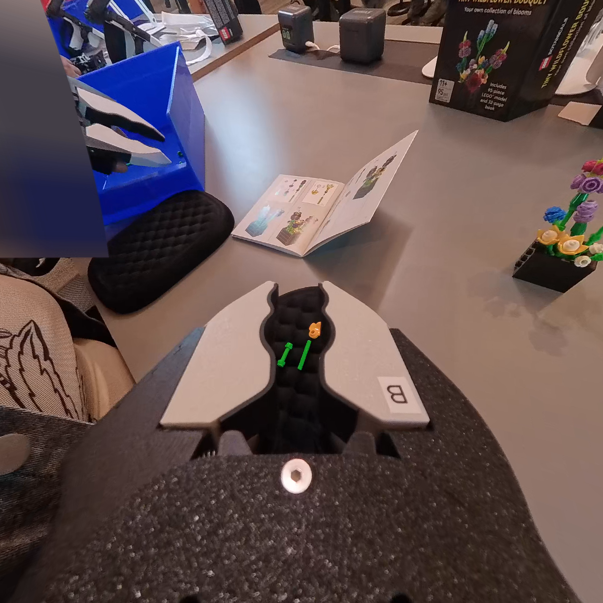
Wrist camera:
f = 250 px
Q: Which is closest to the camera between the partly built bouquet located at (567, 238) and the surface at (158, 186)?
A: partly built bouquet located at (567, 238)
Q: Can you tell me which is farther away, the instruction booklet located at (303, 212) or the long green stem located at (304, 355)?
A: instruction booklet
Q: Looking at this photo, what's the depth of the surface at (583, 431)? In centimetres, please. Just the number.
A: 15.9
